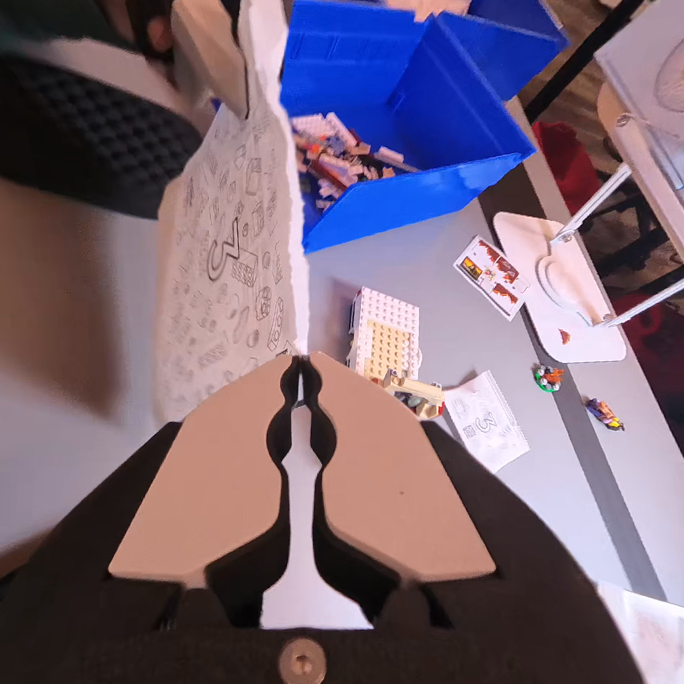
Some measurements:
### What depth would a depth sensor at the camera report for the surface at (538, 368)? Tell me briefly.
The depth at the surface at (538, 368) is 487 mm.

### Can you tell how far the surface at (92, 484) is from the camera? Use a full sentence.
As far as I can tell, the surface at (92, 484) is 238 mm from the camera.

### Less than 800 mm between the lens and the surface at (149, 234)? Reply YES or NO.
YES

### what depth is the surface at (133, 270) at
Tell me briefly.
The surface at (133, 270) sits 320 mm from the camera.

